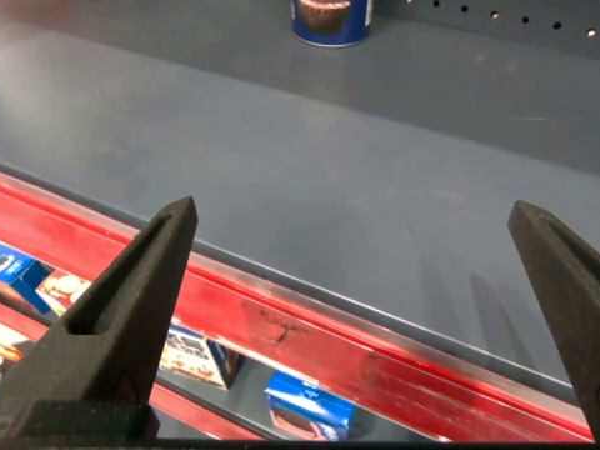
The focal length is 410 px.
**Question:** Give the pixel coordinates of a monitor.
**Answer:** I can't tell, because I don't see any monitor.

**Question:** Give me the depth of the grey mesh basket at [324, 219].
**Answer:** I can't spot any grey mesh basket.

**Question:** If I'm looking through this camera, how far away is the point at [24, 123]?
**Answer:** Its depth is about 249 mm.

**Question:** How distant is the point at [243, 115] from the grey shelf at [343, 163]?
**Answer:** Roughly 71 mm.

